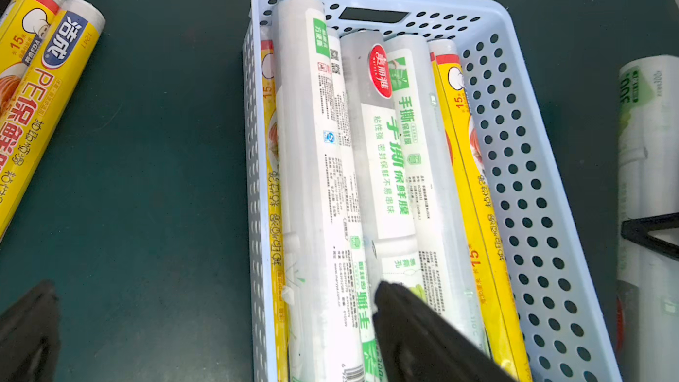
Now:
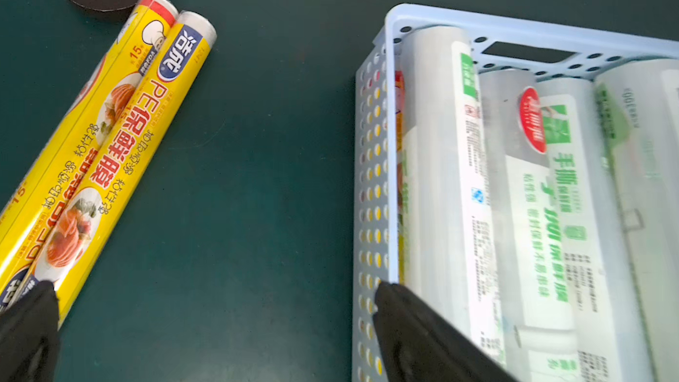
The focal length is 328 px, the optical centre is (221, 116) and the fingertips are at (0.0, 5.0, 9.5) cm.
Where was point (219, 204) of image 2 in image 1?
[121, 182]
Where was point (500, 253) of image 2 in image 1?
[361, 185]
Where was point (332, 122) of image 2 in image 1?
[227, 93]
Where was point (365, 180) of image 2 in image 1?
[251, 140]
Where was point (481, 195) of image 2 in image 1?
[333, 136]
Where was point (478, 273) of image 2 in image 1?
[330, 200]
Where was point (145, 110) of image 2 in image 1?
[31, 99]
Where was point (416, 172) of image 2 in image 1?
[283, 125]
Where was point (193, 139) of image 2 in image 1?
[90, 124]
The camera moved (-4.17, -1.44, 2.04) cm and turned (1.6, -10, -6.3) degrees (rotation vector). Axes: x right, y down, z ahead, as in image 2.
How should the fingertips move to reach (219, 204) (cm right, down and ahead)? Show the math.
In image 1: (121, 182)
Lens distortion: small
Corrected for the turn = (121, 182) rotated by (-1.6, 10, 6.3) degrees = (174, 181)
Shift in x = 174 - 219 = -45 px
Pixels from centre = 174 - 221 = -47 px
Depth = (focal length * move right - pixels from centre * move ahead) / shift = (328 * (-4.17) - (-47) * 2.04) / (-45) = (-1367.76 - (-95.88)) / (-45) = -1271.88 / (-45) = 28.3 cm
Right of the camera ~ -0.2 cm
Down from the camera ~ 7.1 cm
Offset = (right, down, depth) - fingertips = (-0.2, 7.1, 28.3) - (0.0, 5.0, 9.5) = (-0.2, 2.1, 18.8) cm
Is that point where the fingertips would close? no
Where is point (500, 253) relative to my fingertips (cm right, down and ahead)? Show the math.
In image 1: (361, 185)
Lens distortion: small
Corrected for the turn = (361, 185) rotated by (-1.6, 10, 6.3) degrees = (426, 222)
Shift in x = 426 - 500 = -74 px
Pixels from centre = 426 - 221 = 205 px
Depth = (focal length * move right - pixels from centre * move ahead) / shift = (328 * (-4.17) - 205 * 2.04) / (-74) = (-1367.76 - 418.2) / (-74) = -1785.96 / (-74) = 24.1 cm
Right of the camera ~ 20.6 cm
Down from the camera ~ 9.5 cm
Offset = (right, down, depth) - fingertips = (20.6, 9.5, 24.1) - (0.0, 5.0, 9.5) = (20.6, 4.5, 14.6) cm
Is that point where the fingertips would close? no
